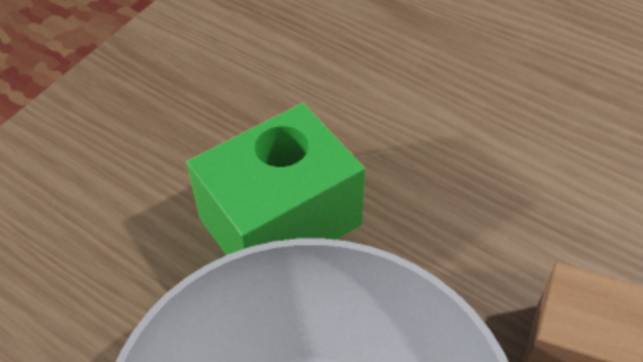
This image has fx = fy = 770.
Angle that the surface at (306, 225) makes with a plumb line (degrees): 0
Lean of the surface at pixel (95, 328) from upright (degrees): 90
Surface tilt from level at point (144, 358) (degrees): 64
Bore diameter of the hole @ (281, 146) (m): 0.03
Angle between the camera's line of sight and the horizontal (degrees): 52
